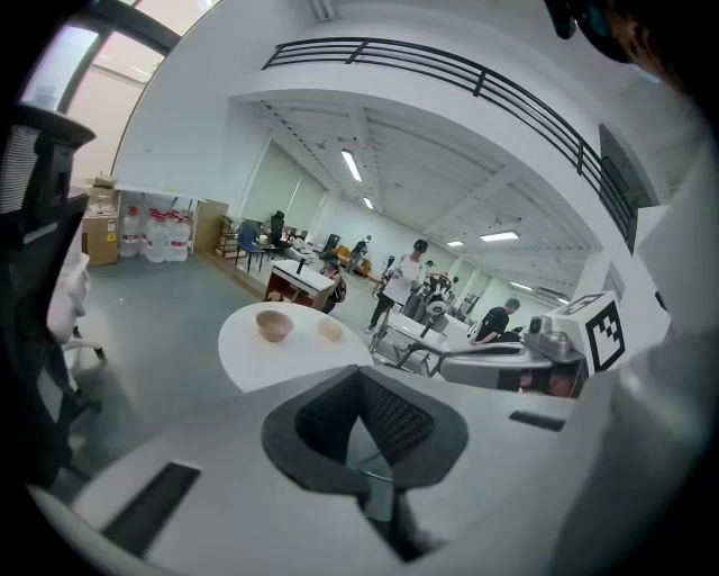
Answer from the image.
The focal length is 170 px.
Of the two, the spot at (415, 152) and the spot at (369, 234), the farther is the spot at (369, 234).
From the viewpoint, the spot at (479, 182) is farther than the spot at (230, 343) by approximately 1.6 metres.
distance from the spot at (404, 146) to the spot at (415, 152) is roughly 0.2 metres
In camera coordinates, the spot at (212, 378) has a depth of 0.8 metres.
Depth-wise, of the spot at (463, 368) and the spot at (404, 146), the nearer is the spot at (463, 368).
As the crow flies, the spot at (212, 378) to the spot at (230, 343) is 0.8 metres.
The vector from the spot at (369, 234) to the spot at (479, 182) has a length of 3.9 metres.
